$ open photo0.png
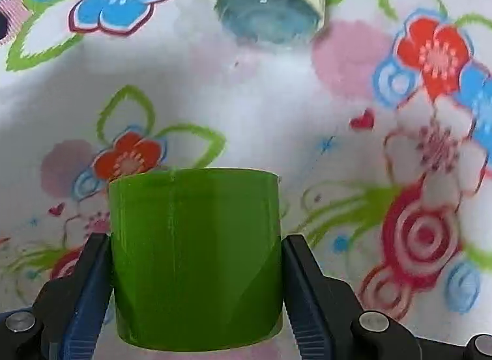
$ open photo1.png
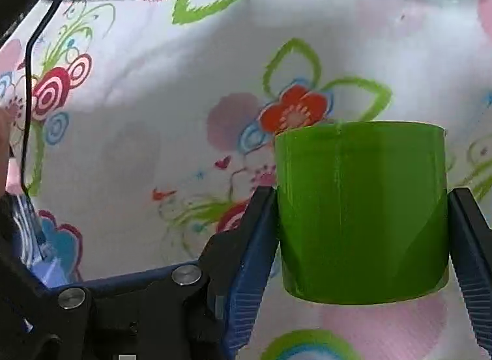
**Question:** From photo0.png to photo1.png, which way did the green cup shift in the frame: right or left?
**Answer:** Right

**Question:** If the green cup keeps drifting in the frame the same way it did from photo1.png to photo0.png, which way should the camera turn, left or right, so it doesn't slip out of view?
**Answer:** Left

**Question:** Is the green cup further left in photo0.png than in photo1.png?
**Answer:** Yes

